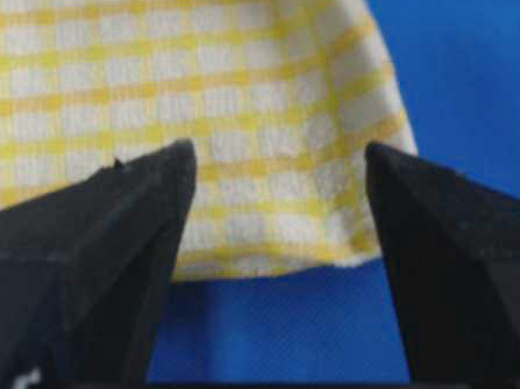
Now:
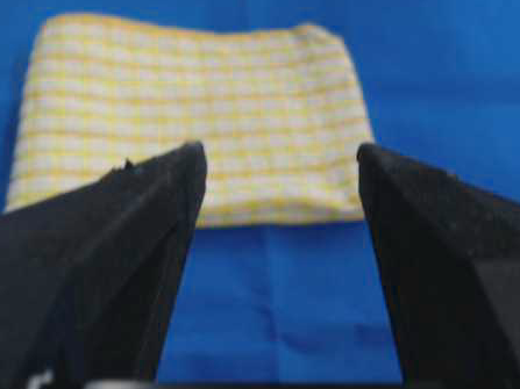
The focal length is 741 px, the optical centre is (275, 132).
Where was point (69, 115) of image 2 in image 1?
out of view
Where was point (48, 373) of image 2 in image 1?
on the gripper
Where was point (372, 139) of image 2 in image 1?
[402, 96]
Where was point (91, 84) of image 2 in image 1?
out of view
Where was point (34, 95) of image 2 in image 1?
out of view
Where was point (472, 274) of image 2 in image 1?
on the gripper
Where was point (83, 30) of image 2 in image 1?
out of view
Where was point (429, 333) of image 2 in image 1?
on the gripper
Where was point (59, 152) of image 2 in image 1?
out of view
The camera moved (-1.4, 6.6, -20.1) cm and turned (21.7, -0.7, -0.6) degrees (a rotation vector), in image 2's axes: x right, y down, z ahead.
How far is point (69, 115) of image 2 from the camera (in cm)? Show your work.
In image 1: out of view, so can't triangulate
Depth by eye ≈ 39.6 cm
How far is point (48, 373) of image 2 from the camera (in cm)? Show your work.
In image 1: it moves with the camera, so can't triangulate
Depth by eye ≈ 8.6 cm
